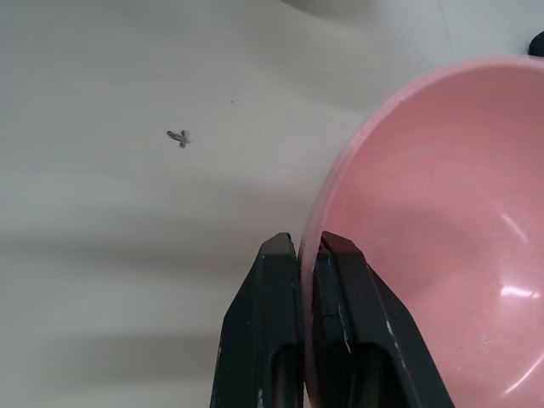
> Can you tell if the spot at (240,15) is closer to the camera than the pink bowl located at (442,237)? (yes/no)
No
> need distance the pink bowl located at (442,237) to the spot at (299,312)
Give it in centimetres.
Around 9.1 centimetres.
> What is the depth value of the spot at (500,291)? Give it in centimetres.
The spot at (500,291) sits about 13.8 centimetres away.
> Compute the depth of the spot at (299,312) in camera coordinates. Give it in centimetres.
6.3 centimetres or so.
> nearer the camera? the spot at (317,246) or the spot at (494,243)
The spot at (317,246) is closer.
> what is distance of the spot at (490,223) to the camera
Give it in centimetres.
Looks like 13.4 centimetres.
